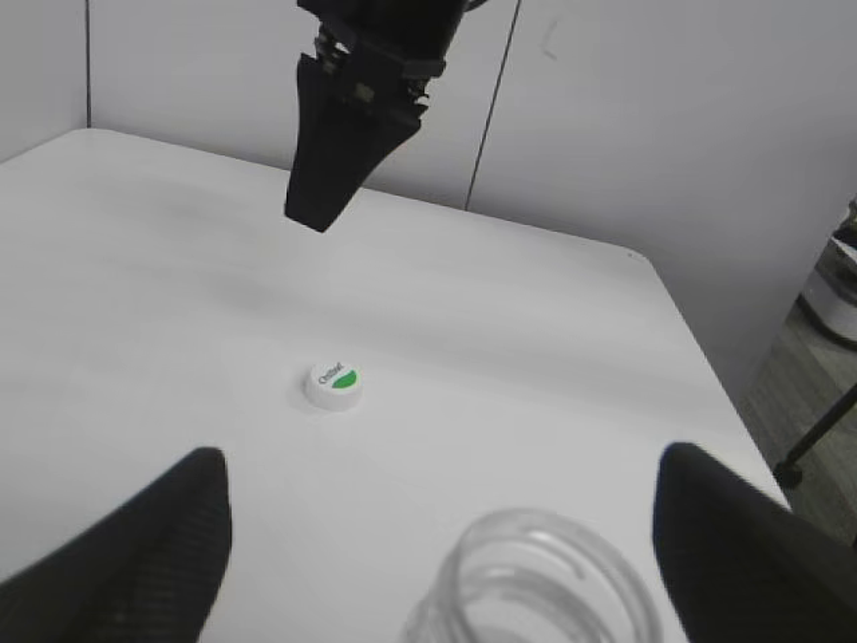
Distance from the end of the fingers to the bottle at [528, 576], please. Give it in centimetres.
20.8
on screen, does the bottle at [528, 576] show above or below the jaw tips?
below
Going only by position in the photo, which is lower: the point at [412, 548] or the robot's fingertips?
the point at [412, 548]
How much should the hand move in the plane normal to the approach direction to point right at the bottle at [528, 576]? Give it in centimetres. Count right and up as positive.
4.2, -15.3
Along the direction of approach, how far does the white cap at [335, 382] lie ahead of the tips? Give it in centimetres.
23.4
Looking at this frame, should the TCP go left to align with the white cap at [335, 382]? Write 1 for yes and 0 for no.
1
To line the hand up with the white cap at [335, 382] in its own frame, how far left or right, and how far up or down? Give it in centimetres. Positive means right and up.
-5.7, -10.7
